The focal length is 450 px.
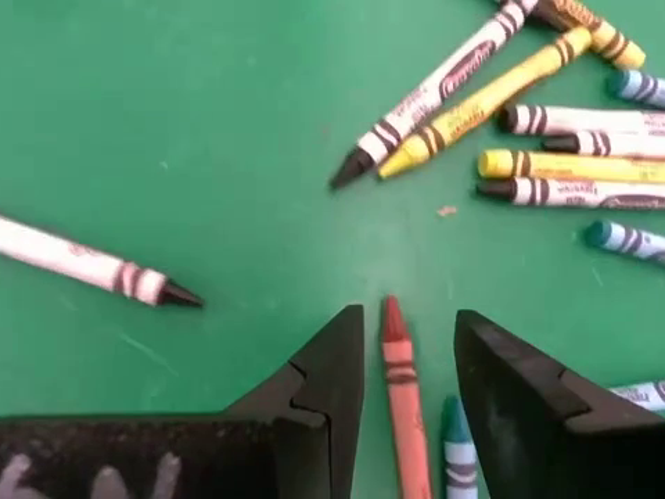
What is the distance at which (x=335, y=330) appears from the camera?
0.09 m

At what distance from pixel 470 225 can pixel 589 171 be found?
0.147 ft

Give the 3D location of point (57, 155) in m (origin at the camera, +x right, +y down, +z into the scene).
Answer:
(-0.077, -0.026, 0.133)

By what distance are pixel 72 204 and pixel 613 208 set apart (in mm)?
166

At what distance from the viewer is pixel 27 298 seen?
0.12m

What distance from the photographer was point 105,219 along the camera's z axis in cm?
13.0

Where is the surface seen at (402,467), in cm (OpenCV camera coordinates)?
(1.9, 5.9, 12.0)

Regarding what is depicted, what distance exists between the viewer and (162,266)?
5.09 inches

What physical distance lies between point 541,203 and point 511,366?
0.09m

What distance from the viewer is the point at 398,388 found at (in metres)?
0.12

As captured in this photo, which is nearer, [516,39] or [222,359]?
[222,359]

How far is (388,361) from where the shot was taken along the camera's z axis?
12.5 centimetres

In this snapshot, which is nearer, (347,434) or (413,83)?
(347,434)

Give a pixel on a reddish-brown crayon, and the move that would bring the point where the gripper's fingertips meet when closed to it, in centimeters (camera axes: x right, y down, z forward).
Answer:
(401, 374), offset (-0.1, 1.6, 1.5)

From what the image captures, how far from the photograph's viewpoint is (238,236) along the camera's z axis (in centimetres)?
13.2

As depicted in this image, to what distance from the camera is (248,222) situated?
13.3cm

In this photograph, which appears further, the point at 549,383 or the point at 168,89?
the point at 168,89

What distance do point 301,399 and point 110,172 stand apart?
0.10 meters
